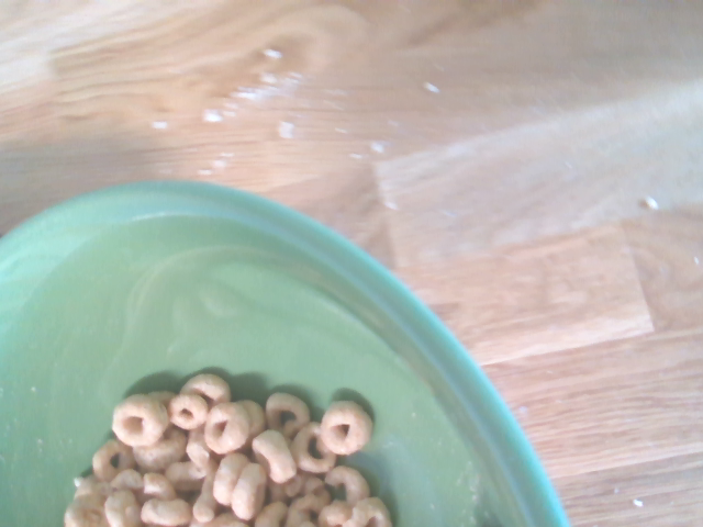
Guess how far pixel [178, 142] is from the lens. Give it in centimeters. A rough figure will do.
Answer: 32
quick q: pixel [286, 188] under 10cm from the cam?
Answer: no
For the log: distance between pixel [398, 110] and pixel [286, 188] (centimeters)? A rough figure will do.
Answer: 6
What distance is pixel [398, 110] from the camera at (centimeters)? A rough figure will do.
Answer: 30
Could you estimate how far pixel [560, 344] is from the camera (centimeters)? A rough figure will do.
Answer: 28
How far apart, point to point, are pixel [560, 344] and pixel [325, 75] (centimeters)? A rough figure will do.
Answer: 16
